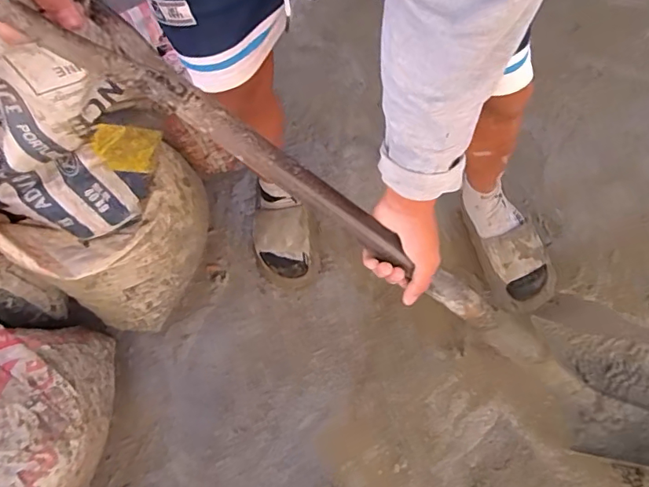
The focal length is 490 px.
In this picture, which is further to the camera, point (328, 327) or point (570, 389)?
point (328, 327)

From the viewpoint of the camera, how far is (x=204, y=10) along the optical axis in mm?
536

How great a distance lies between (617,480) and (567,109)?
79.7cm

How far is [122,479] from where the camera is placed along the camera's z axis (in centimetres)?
92.9

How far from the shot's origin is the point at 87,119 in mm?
687

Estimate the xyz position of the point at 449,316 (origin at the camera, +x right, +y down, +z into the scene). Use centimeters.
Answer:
(25.6, 14.8, 97.6)

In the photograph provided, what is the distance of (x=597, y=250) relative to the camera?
980 mm

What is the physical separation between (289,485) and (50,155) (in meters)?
0.659

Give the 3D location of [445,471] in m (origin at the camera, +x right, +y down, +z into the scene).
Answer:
(0.221, 0.410, 0.880)

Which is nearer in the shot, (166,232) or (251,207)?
(166,232)

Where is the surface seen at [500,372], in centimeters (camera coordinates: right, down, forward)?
(34.5, 25.1, 93.3)

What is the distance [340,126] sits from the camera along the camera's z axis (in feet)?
3.831

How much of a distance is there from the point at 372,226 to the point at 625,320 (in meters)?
0.707

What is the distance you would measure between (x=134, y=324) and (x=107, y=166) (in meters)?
0.318

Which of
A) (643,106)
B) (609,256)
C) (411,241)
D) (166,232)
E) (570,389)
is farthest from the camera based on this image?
(643,106)

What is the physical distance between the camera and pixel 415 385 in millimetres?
939

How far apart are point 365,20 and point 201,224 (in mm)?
672

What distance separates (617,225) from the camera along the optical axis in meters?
0.991

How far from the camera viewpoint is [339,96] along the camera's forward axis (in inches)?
46.96

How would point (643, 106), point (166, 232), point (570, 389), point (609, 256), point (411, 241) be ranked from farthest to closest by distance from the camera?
1. point (643, 106)
2. point (609, 256)
3. point (166, 232)
4. point (570, 389)
5. point (411, 241)

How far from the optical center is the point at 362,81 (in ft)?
3.892

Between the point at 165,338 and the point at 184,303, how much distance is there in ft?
0.261

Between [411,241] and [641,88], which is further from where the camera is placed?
[641,88]
